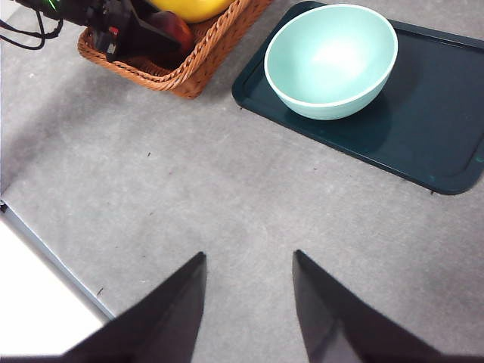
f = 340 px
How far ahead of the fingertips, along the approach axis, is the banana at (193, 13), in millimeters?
Roughly 375 millimeters ahead of the tips.

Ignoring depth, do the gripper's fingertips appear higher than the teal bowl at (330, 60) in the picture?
No.

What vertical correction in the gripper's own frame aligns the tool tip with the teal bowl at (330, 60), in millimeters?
The gripper's vertical error to the teal bowl at (330, 60), expressed in its own frame, is 60 millimeters up.

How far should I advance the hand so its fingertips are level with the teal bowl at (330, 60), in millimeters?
286 millimeters from the fingertips.

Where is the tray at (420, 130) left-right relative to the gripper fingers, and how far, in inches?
Roughly 6.3 inches to the right for the tray at (420, 130).

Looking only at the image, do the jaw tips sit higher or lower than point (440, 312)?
The jaw tips are higher in the image.

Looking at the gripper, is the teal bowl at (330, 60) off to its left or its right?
I'd say right.

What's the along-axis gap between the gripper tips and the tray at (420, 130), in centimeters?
Still 21.0 centimeters.

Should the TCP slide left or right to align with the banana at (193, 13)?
Left for the banana at (193, 13).

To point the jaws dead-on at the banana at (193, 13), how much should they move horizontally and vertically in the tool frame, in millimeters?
Aligning the claw with the banana at (193, 13) in gripper coordinates takes 68 millimeters to the left and 113 millimeters up.

